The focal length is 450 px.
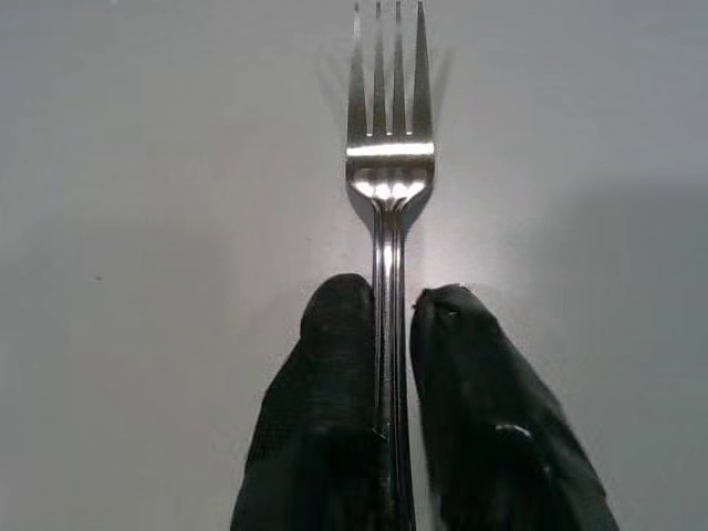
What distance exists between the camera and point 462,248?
0.12 meters

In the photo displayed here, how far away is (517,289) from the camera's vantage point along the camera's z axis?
0.366ft

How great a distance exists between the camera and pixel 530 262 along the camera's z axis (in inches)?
4.48

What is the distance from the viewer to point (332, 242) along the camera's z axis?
120 millimetres

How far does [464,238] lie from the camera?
117mm

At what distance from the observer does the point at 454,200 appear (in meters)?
0.12

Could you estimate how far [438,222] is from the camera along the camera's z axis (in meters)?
0.12
